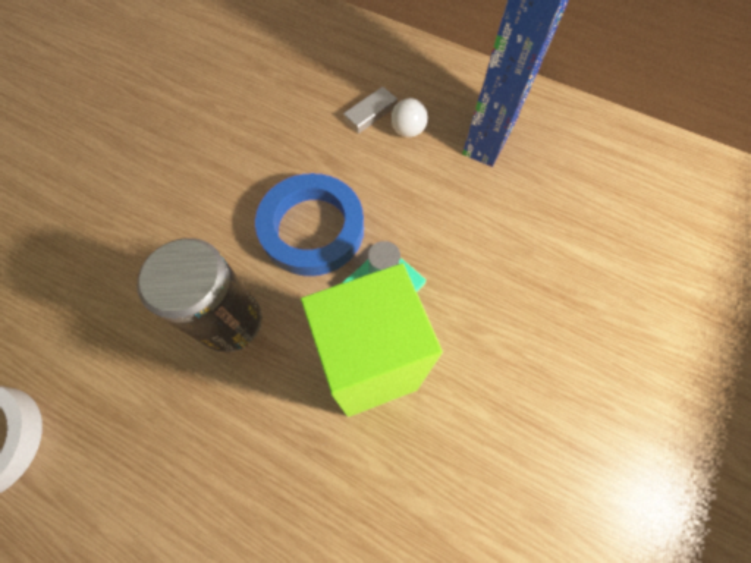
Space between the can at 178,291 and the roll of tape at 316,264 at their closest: 4.2 cm
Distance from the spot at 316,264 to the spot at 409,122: 20.2 cm
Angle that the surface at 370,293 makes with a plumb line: 90 deg
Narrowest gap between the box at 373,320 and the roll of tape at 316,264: 8.3 cm
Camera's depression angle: 68 deg
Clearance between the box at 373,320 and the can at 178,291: 7.3 cm
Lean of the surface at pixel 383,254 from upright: 90 deg
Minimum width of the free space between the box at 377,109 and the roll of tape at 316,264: 8.5 cm
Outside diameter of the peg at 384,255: 2.9 cm
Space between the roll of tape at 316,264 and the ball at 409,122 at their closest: 9.8 cm
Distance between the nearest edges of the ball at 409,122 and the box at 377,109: 1.7 cm
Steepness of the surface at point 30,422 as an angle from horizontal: 90 deg
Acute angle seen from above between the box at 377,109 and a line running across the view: 42 deg
